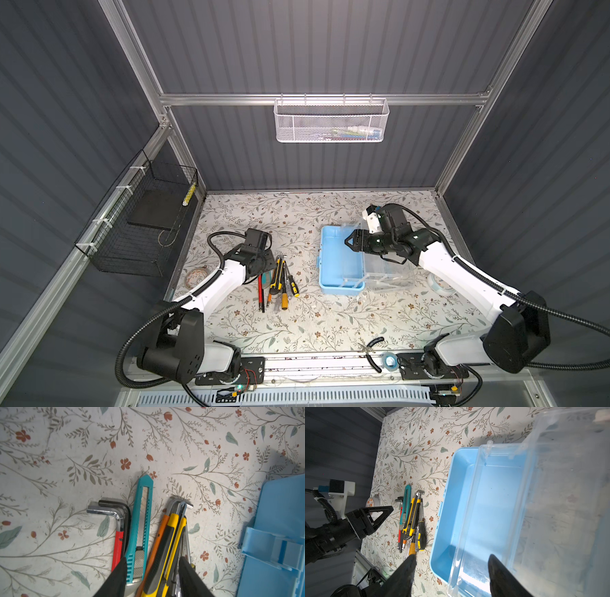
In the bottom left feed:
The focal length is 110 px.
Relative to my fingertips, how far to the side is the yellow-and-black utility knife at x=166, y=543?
right by 2.1 cm
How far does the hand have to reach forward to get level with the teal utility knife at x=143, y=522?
7.4 cm
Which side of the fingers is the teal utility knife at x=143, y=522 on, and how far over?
left by 1.2 cm
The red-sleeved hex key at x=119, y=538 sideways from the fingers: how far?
left by 4.6 cm
